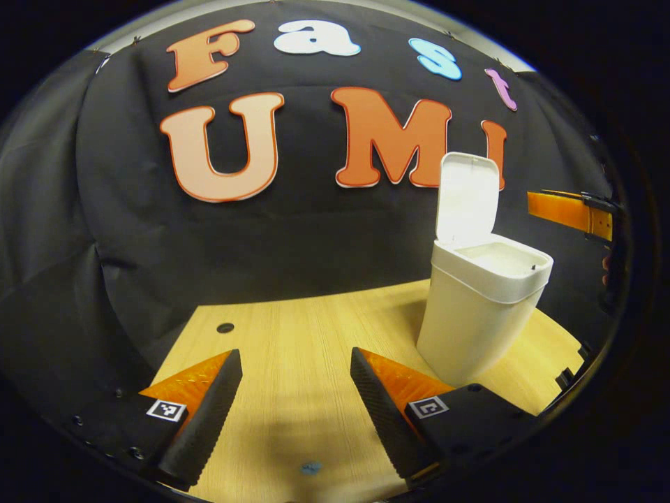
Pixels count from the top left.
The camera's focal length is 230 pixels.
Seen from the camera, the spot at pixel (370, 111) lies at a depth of 41.8 cm.
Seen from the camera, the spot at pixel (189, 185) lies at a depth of 41.8 cm.
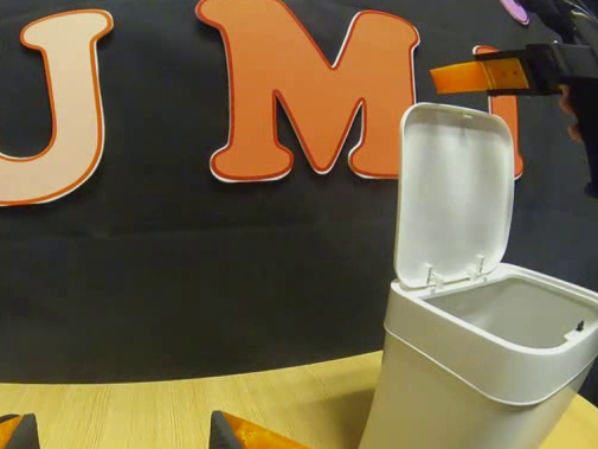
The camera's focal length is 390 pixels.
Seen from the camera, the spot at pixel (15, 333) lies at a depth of 44.3 cm.
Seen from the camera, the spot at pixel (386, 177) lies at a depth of 59.5 cm.
